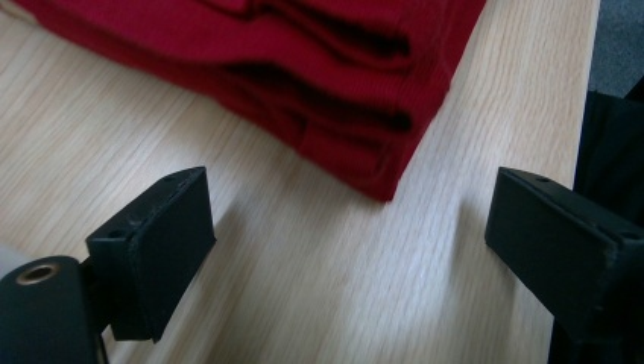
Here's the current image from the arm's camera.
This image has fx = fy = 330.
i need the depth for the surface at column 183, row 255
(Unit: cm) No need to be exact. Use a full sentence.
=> The surface at column 183, row 255 appears at a camera distance of 7 cm.
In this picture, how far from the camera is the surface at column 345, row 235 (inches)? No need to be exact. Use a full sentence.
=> The surface at column 345, row 235 is at a depth of 4 in.
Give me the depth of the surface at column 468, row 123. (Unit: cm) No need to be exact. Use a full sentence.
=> Relative to the camera, the surface at column 468, row 123 sits at a depth of 12 cm.
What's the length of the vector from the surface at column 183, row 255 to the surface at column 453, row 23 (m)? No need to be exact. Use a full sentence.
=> Going straight from the surface at column 183, row 255 to the surface at column 453, row 23 covers 0.12 m.
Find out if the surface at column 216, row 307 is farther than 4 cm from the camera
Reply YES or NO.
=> YES
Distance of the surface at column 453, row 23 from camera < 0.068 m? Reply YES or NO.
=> NO
